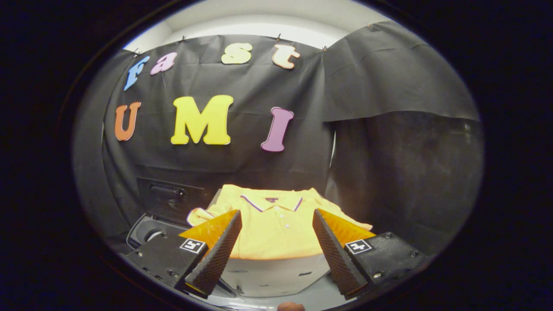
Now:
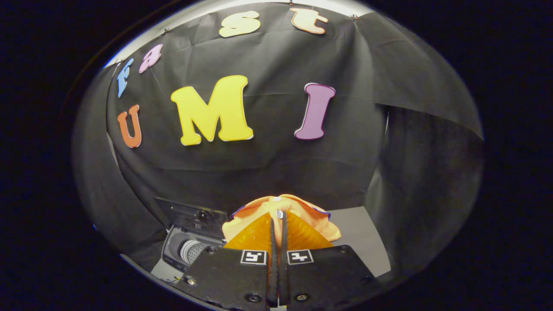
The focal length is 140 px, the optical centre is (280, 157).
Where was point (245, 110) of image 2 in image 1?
[227, 122]
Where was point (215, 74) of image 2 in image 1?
[211, 91]
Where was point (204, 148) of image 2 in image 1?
[189, 148]
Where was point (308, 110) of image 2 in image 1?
[272, 128]
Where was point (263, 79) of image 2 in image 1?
[244, 101]
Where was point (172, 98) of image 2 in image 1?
[174, 103]
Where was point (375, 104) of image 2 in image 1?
[323, 123]
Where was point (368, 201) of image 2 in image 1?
hidden
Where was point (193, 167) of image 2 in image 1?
[175, 165]
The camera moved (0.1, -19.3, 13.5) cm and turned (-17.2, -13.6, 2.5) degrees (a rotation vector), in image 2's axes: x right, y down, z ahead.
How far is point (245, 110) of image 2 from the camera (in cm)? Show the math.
In image 1: (227, 122)
Lens distortion: too large to triangulate
Depth by eye ≈ 51.0 cm
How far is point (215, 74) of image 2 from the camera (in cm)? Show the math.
In image 1: (211, 91)
Lens distortion: too large to triangulate
Depth by eye ≈ 41.1 cm
